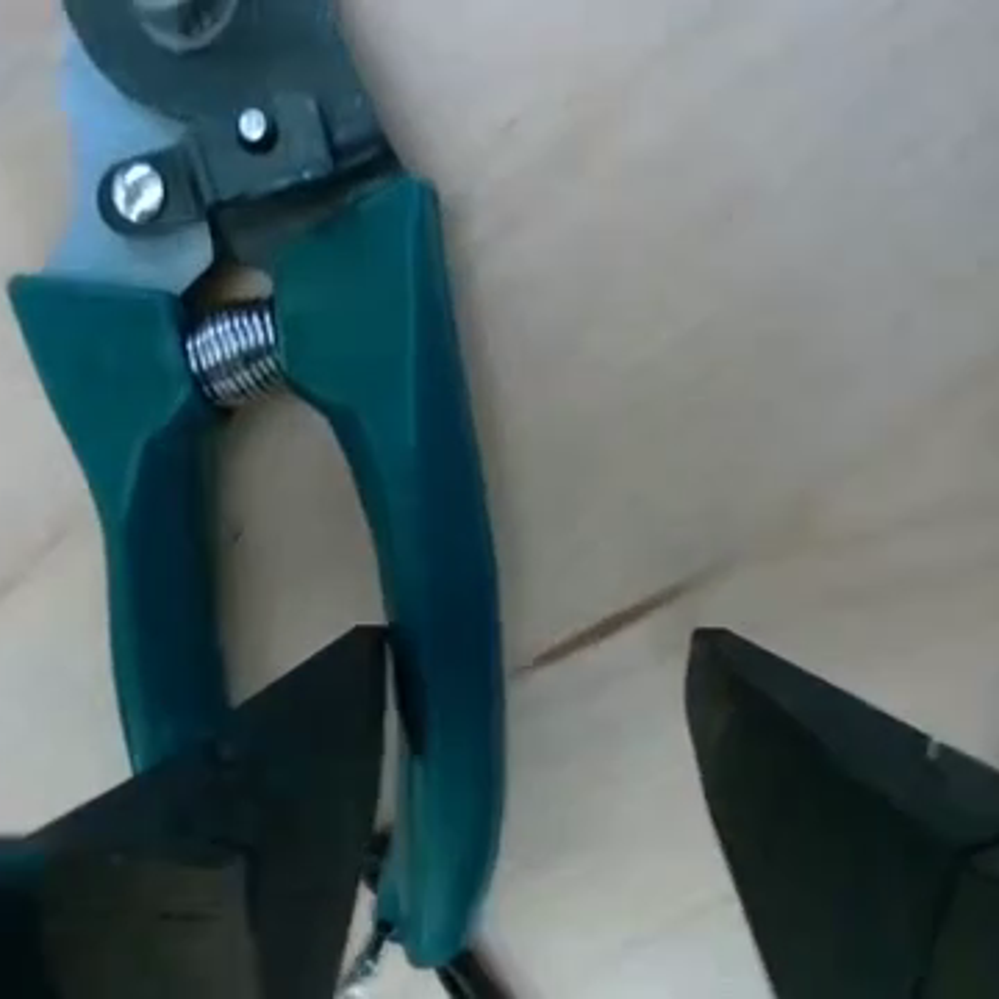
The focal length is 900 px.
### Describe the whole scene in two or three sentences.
A pair of pruning shears with teal-green handles and a coiled metal spring lies on a pale, wood-like surface. Two dark gripper fingers reach in from the bottom of the view, with the left one overlapping the shears. The image is somewhat blurry.

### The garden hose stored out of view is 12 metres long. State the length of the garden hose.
The garden hose is 12 metres long.

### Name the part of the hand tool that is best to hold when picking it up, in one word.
Handles

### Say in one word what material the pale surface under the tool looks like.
Wood

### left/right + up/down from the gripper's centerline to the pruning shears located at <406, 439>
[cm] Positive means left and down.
1.5, -2.9

